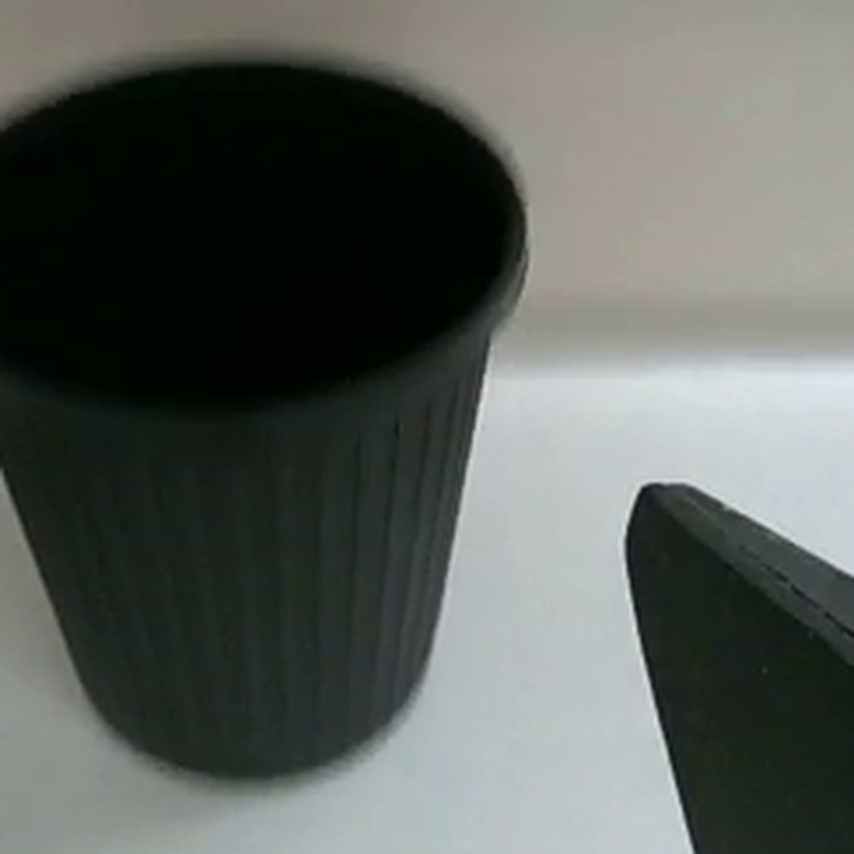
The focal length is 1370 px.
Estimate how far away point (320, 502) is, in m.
0.49
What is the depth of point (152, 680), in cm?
59.1
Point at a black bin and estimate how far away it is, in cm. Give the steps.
Pixel: (215, 285)
Opposite edges: (141, 68), (411, 695)
Apparent size = √((411 − 141)² + (695 − 68)²) = 683 px
Actual size ≈ 31.4 cm
Depth = focal length × actual size / apparent size = 1370 × 31.4 / 683 = 63.0 cm
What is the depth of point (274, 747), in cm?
61.8
